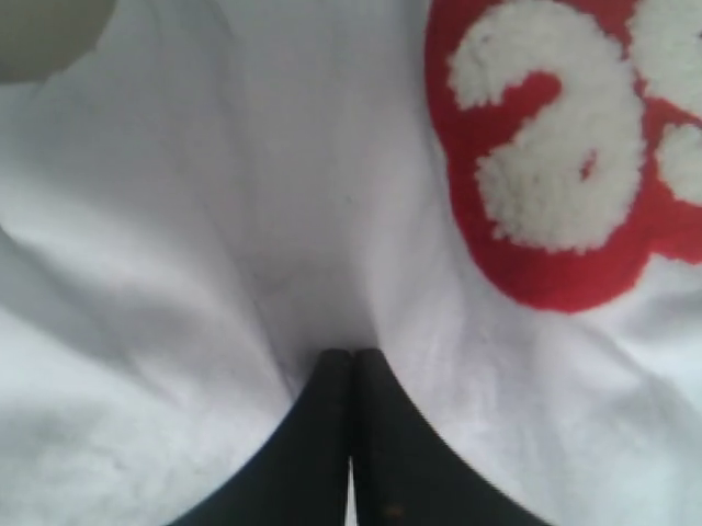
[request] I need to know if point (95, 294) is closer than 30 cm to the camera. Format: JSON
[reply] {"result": true}
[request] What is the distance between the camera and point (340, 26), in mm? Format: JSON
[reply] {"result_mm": 106}
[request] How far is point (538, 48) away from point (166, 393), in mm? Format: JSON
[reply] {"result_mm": 102}
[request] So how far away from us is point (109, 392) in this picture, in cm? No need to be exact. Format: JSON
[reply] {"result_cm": 11}
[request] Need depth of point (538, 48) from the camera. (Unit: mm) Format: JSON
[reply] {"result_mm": 109}
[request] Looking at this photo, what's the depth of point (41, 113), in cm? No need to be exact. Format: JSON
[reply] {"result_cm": 11}
